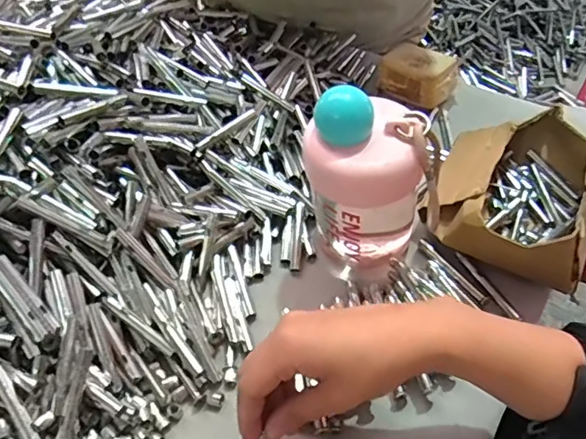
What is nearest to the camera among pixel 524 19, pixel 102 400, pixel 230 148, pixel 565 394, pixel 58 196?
pixel 565 394

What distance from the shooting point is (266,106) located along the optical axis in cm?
55.0

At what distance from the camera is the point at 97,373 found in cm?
38.8

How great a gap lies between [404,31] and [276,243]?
1.645 ft

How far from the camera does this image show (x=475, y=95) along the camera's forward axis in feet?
1.93

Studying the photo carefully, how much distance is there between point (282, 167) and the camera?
517 mm

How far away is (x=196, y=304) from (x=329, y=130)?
179 mm

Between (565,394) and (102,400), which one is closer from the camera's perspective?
(565,394)

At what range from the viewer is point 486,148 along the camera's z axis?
1.545ft

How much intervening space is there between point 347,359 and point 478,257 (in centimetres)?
19.6

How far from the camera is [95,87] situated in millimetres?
498

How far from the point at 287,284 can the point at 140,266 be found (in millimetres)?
121

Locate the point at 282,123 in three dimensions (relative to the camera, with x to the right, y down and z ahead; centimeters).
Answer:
(-1.0, -10.3, 55.4)

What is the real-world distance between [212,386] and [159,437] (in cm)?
4.9

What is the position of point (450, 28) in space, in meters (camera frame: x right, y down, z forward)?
(0.281, -0.340, 0.897)

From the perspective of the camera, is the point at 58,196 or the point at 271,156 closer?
the point at 58,196

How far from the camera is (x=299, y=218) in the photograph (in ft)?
1.58

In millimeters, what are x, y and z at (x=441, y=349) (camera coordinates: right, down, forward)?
(83, 73, 282)

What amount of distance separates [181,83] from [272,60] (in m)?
0.13

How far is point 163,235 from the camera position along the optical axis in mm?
457

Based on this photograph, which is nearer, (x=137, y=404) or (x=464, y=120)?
(x=137, y=404)

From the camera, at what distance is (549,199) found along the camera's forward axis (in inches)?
18.57

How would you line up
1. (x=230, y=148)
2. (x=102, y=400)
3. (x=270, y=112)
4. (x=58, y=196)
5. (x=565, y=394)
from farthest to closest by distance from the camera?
(x=270, y=112), (x=230, y=148), (x=58, y=196), (x=102, y=400), (x=565, y=394)
